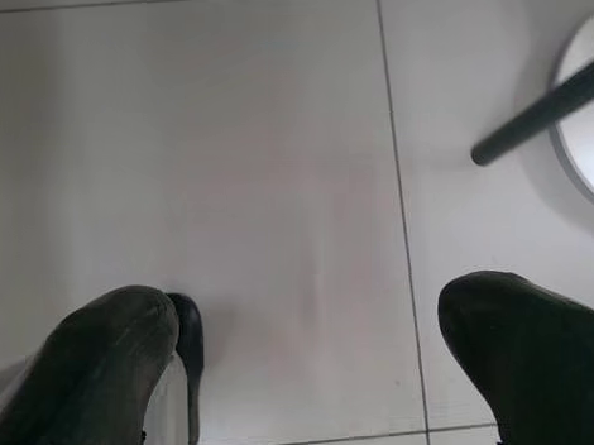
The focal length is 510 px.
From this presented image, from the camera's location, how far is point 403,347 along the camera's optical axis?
60.1 cm

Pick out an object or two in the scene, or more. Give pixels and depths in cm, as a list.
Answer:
- dark rod (571, 84): 43.0 cm

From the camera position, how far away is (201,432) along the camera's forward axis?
57.1cm

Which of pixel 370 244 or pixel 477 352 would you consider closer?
pixel 477 352

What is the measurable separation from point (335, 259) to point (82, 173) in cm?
31.4

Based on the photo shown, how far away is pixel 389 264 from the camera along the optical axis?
0.610 metres

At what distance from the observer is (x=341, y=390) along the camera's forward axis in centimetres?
59.0

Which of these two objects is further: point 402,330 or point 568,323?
point 402,330

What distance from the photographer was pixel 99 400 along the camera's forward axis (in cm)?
6.4

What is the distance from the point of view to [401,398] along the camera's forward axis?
1.953 ft

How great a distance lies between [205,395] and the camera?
1.890ft

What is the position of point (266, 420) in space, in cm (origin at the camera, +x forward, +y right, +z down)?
(57.9, -3.6, 22.9)

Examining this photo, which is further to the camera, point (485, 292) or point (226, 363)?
point (226, 363)

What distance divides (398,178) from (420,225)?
6.1 centimetres

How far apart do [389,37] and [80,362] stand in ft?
2.142

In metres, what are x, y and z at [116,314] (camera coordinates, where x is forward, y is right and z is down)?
(0.078, -0.028, 0.014)

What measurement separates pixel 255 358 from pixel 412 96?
36.8 cm

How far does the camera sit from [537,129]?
52.1cm
